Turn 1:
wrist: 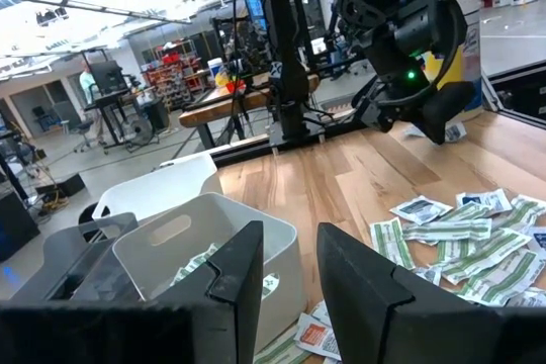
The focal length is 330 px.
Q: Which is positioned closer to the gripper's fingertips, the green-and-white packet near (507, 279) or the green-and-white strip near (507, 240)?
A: the green-and-white packet
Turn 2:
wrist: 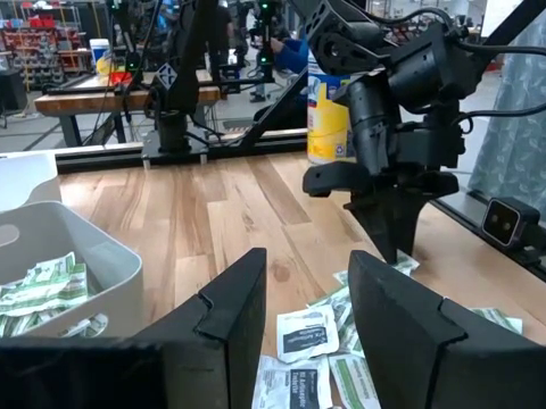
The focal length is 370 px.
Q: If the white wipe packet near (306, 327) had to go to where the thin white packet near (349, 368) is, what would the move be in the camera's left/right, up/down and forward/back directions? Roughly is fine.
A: 3 cm to the right, then 2 cm down, then 4 cm back
